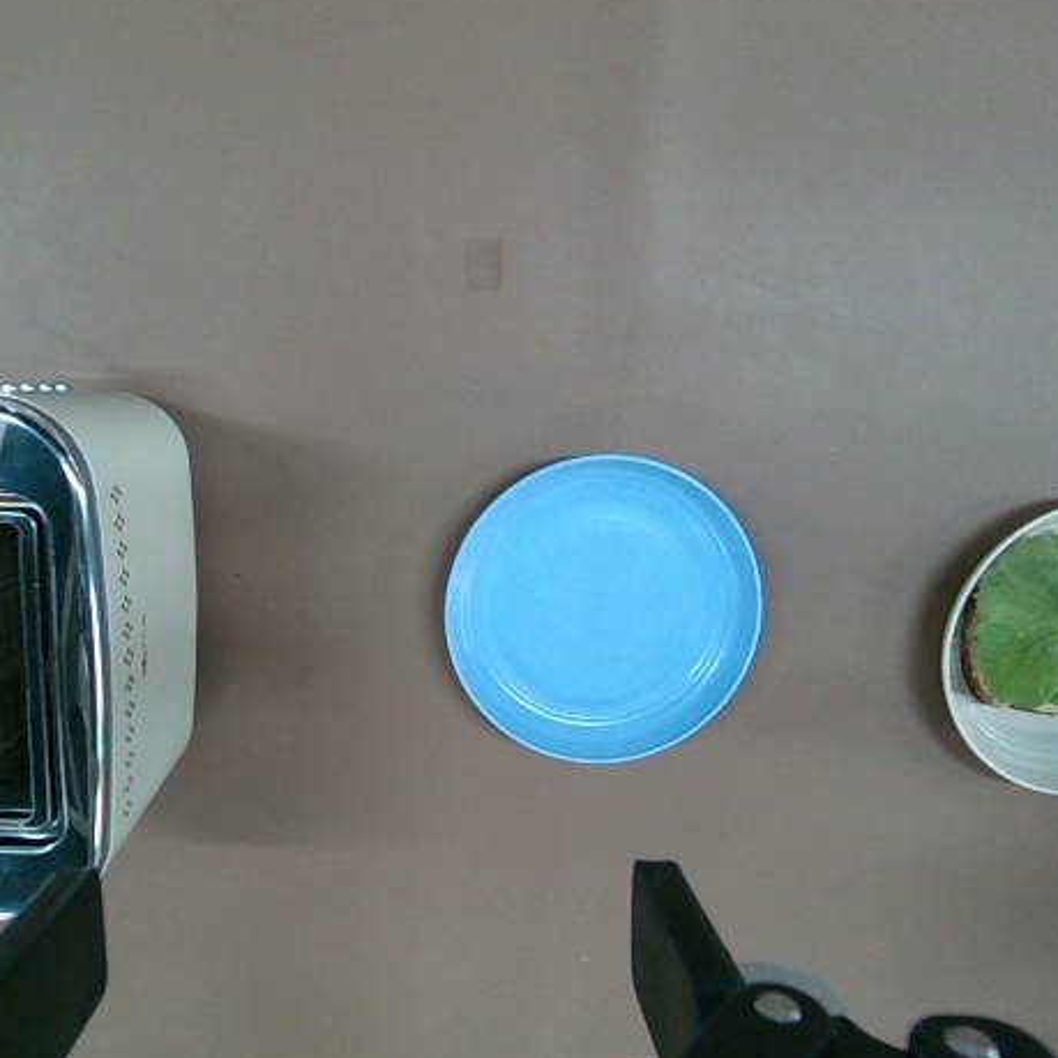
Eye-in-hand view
Can I get the width of the plate at (x=605, y=584)? It's about 198 mm across.
Straight-line distance, the toaster at (x=26, y=508) to the plate at (x=605, y=584)? 343 mm
Checking: how far is the toaster at (x=26, y=508) from my camera right now? It's roughly 381 mm from the lens.
